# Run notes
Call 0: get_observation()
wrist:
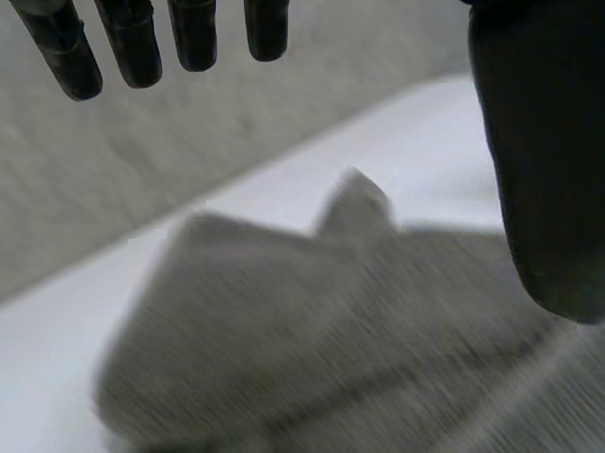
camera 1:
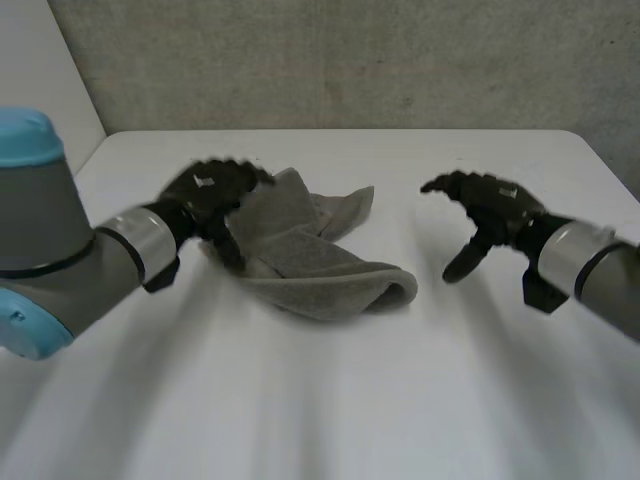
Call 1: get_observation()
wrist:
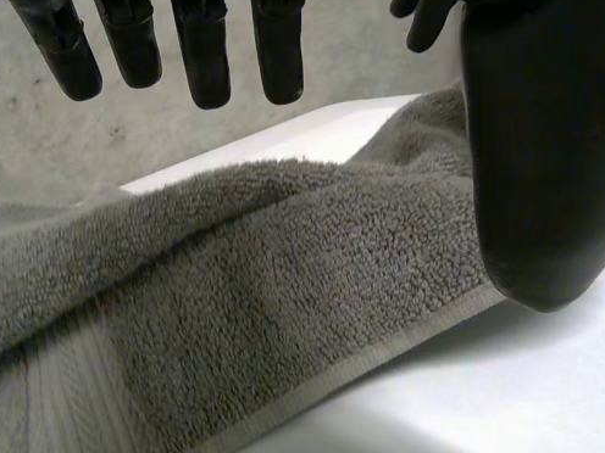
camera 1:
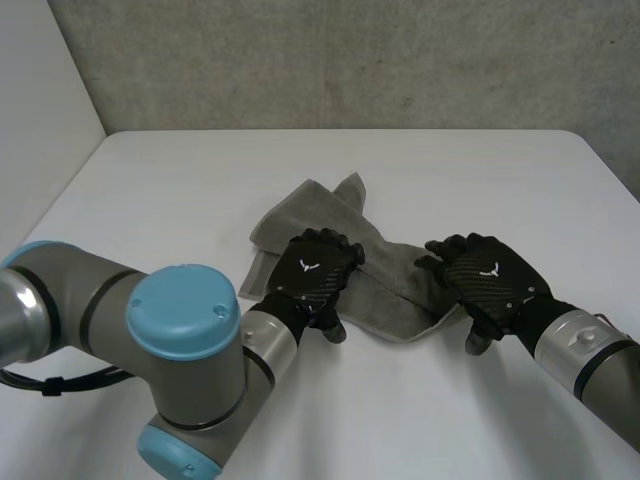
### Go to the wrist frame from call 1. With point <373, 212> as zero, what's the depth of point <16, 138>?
about 41.1 centimeters

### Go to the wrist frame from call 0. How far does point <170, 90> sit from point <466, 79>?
about 56.8 centimeters

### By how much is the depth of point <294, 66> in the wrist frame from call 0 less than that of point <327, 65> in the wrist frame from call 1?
16.3 centimeters

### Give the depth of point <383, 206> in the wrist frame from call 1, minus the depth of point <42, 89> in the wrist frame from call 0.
-36.5 centimeters

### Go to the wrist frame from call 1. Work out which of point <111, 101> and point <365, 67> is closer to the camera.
point <111, 101>

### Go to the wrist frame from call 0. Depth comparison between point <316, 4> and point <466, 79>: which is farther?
point <466, 79>

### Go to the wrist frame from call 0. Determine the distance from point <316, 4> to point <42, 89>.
about 45.2 centimeters

